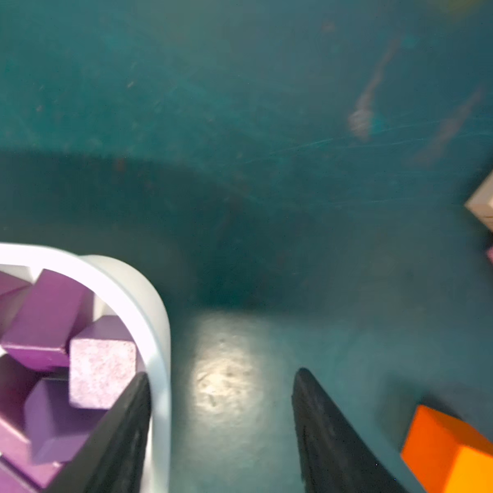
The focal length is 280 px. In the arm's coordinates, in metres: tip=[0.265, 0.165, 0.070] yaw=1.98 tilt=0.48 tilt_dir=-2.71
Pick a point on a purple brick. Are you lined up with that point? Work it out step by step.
Purple brick: pixel (56, 312)
Going straight down, the gripper lands at: (219, 334)
Error right in the image ~ -0.074 m
Error up in the image ~ 0.018 m
Image right, in the arm's axes = (cos(yaw), sin(yaw)) = (cos(1.98), sin(1.98)) = (-0.398, 0.917)
Image up, in the arm's axes = (-sin(yaw), cos(yaw)) = (-0.917, -0.398)
Move = error right * image right + error up * image up = -0.074 * (-0.398, 0.917) + 0.018 * (-0.917, -0.398) = (0.013, -0.075) m
New position = tip + move = (0.265, 0.165) + (0.013, -0.075) = (0.278, 0.090) m
Distance to move = sqrt(0.013**2 + (-0.075)**2) = 0.076 m
Lined up (within 0.02 m)? 0.076 >= 0.02, so no
